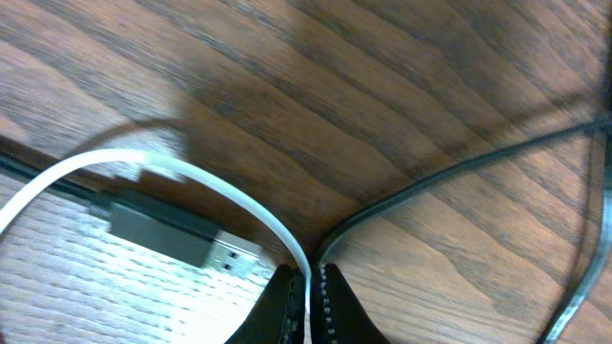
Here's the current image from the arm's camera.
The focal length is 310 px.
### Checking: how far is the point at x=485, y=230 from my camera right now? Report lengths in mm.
109

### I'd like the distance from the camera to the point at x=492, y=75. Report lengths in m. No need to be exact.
0.09

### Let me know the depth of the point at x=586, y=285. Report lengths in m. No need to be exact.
0.12

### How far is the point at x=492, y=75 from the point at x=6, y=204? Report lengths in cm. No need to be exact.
14

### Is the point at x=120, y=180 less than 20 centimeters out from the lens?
Yes.

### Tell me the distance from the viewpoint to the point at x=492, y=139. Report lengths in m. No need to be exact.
0.10

